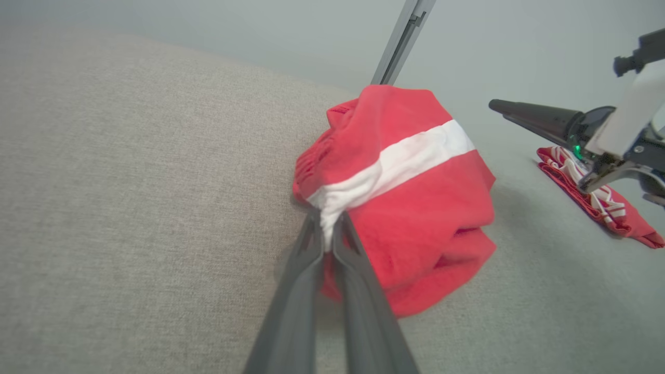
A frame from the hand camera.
Prompt: Tell me the distance from the camera to pixel column 310, row 67.
a. 65 cm b. 36 cm c. 11 cm d. 20 cm
Response: a.

Prompt: Quick one: pixel column 111, row 224 or pixel column 549, row 270, which is farther out from the camera?
a. pixel column 111, row 224 b. pixel column 549, row 270
Response: b.

Prompt: depth check: pixel column 66, row 162 vs pixel column 97, row 286, which is farther
a. pixel column 97, row 286 b. pixel column 66, row 162
Response: b.

Prompt: Please identify which of pixel column 359, row 22 and pixel column 78, row 108 is nearest the camera.
a. pixel column 78, row 108 b. pixel column 359, row 22
Response: a.

Prompt: How far would I have to move to get from pixel column 78, row 108 to pixel column 66, row 162 in a straight line?
a. 3 cm b. 1 cm c. 6 cm
Response: c.

